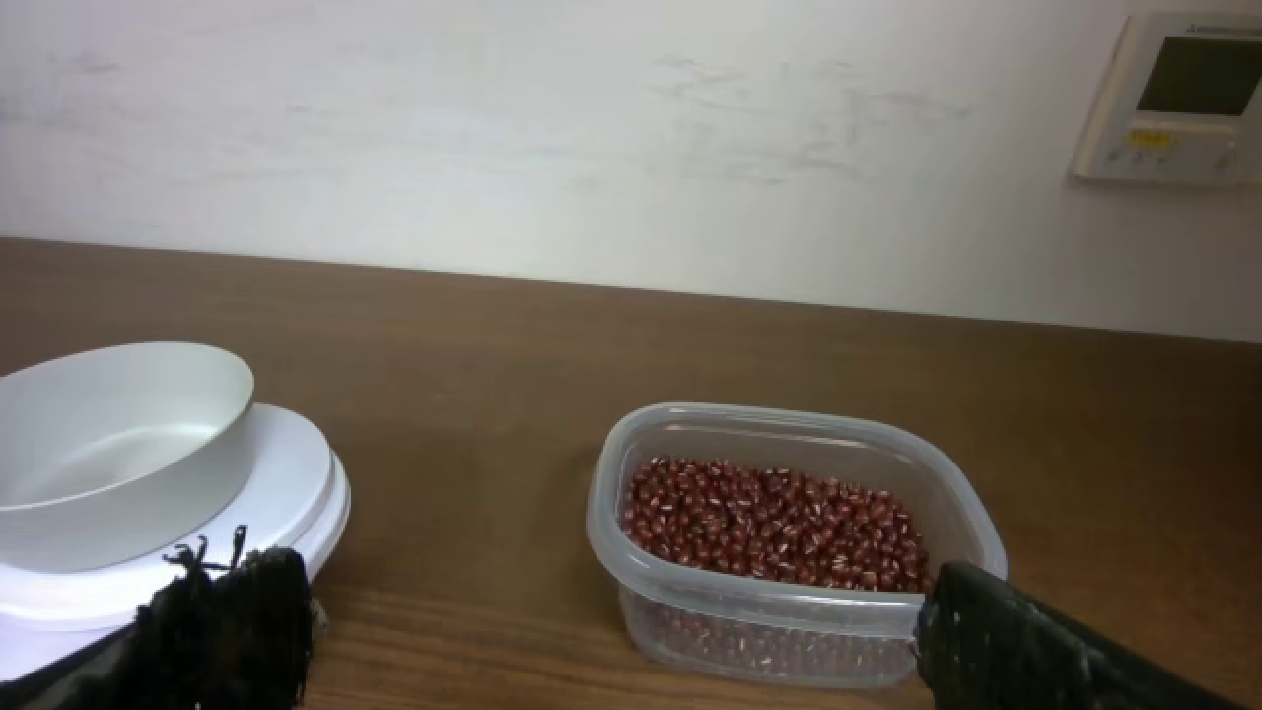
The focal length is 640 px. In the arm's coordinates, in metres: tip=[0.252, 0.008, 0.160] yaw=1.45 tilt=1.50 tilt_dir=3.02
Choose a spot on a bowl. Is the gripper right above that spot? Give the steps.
Bowl: pixel (93, 470)
Where the gripper would land: below the picture
Offset right in the picture ~ -0.249 m
Offset up in the picture ~ 0.168 m
Picture right, in the arm's axes = (cos(yaw), sin(yaw)) = (cos(1.45), sin(1.45)) = (0.121, 0.993)
Picture up, in the arm's axes = (-sin(yaw), cos(yaw)) = (-0.993, 0.121)
Move = offset right * picture right + offset up * picture up = -0.249 * (0.121, 0.993) + 0.168 * (-0.993, 0.121) = (-0.197, -0.227) m
Target = tip + move = (0.252, 0.008) + (-0.197, -0.227) = (0.055, -0.219) m
Length of the move = sqrt((-0.197)**2 + (-0.227)**2) = 0.301 m
Lined up (within 0.02 m)? 0.301 >= 0.02, so no
